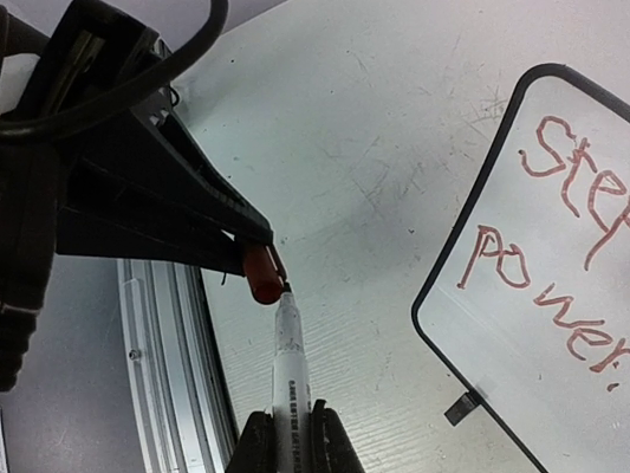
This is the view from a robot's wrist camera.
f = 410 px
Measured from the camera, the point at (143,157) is 116 mm away.
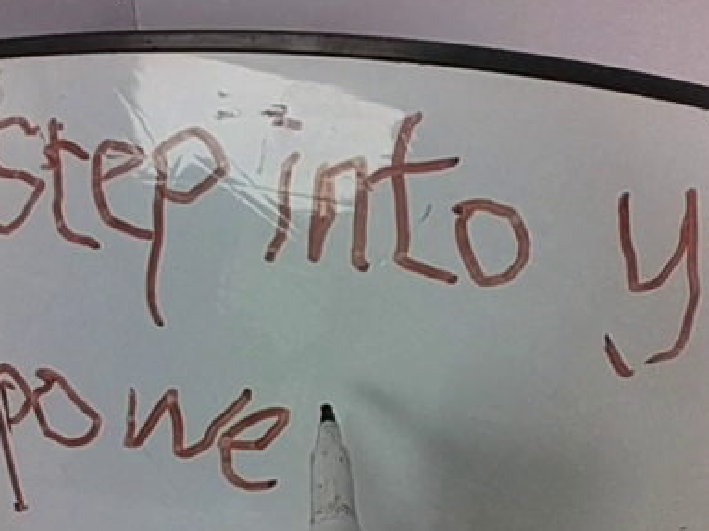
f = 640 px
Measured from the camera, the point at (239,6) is 675 mm away.
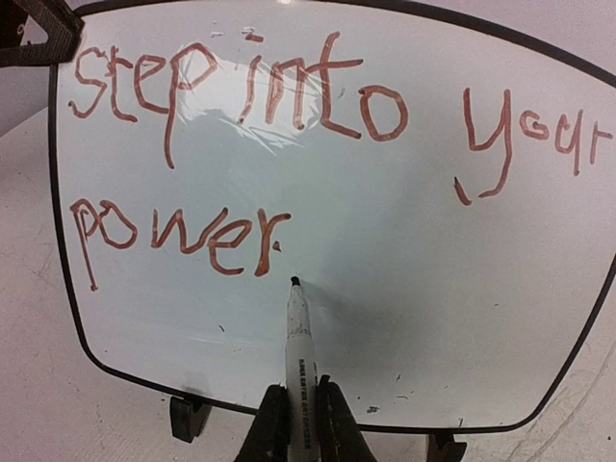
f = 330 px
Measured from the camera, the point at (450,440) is 151 mm away.
